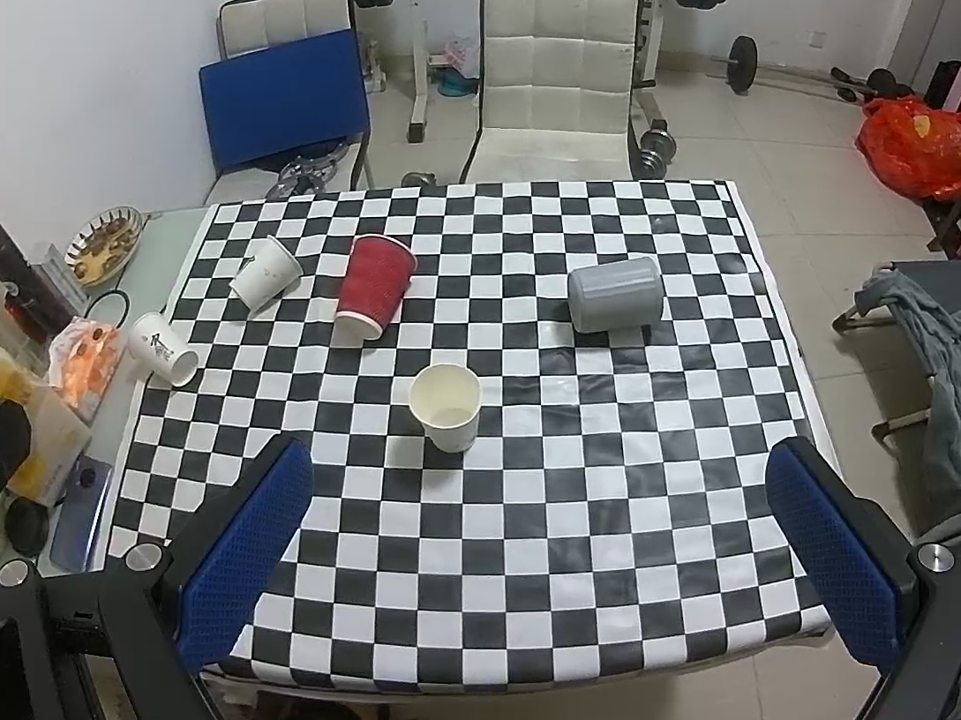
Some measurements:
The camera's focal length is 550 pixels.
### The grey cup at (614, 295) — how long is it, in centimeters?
11.7 cm.

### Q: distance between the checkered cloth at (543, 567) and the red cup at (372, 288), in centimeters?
38.4 cm.

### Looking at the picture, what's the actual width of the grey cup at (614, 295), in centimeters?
8.4 cm.

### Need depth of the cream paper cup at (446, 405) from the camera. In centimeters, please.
54.2 cm.

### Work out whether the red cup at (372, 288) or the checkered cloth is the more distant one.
The red cup.

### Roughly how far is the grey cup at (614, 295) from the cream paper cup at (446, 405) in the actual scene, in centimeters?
23.9 cm.

